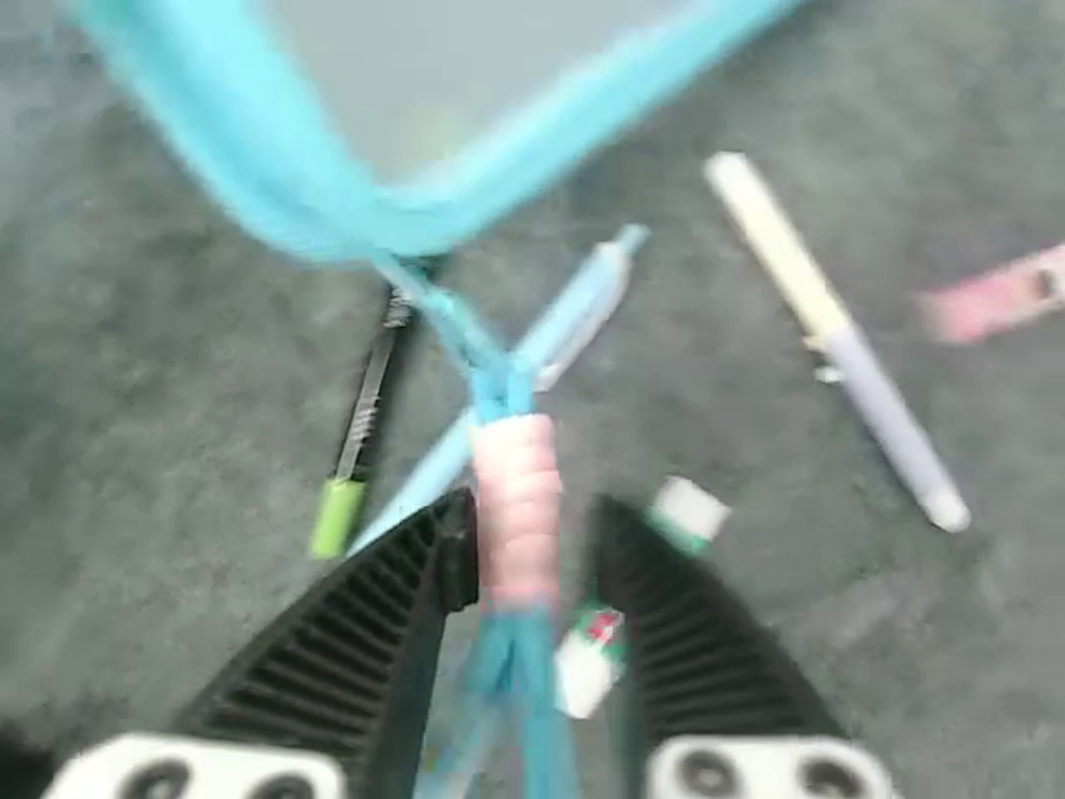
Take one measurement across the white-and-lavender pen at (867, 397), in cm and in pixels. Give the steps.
True size ~ 14.7 cm
Edges: (714, 155), (953, 531)
Size in the image = sqrt((953 - 714)**2 + (531 - 155)**2) = 446 px
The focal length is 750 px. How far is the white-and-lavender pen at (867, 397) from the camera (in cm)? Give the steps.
Distance = focal length * true size / size in the image = 750 * 14.7 / 446 = 24.7 cm
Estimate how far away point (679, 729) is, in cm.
8.0
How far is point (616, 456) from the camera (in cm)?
24.2
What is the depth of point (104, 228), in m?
0.22
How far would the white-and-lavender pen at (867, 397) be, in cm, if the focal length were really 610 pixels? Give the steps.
Distance = focal length * true size / size in the image = 610 * 14.7 / 446 = 20.1 cm
